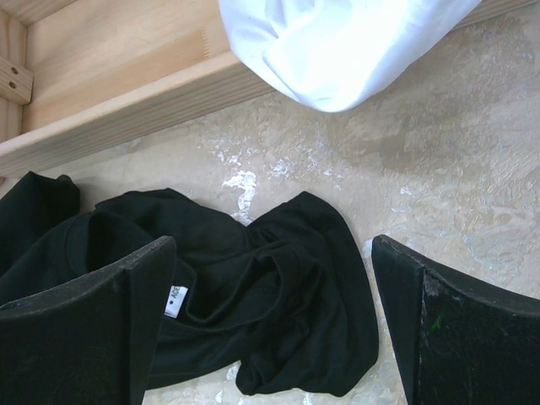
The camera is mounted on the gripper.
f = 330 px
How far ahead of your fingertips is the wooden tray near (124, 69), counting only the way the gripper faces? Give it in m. Around 0.278 m.
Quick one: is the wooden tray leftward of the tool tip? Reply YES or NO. YES.
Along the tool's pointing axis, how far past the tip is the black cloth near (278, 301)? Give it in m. Around 0.006 m.
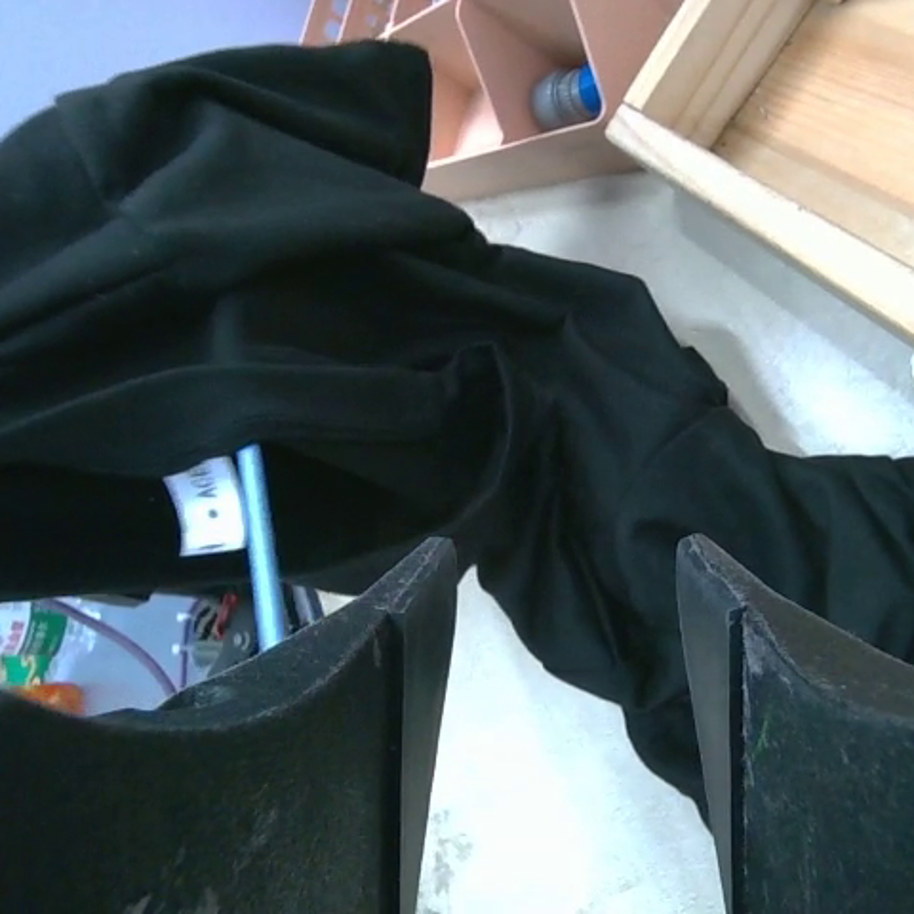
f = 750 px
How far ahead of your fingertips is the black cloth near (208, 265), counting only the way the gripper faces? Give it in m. Around 0.086 m.
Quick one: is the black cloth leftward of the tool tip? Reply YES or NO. YES.
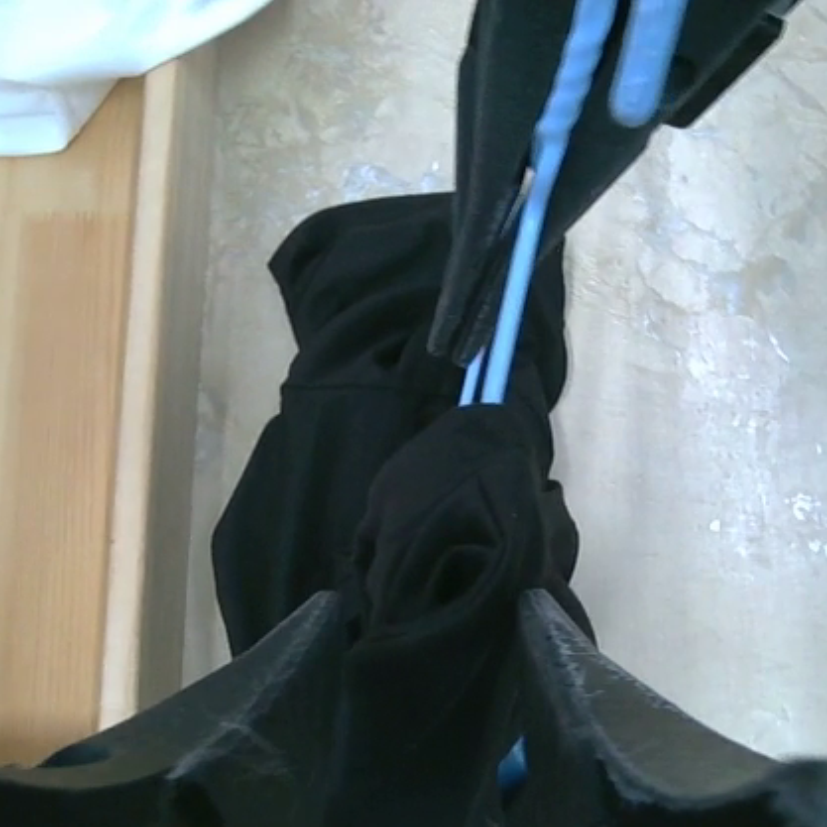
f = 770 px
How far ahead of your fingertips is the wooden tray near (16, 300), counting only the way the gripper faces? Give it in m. Around 0.256 m.
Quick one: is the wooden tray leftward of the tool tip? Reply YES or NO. YES.
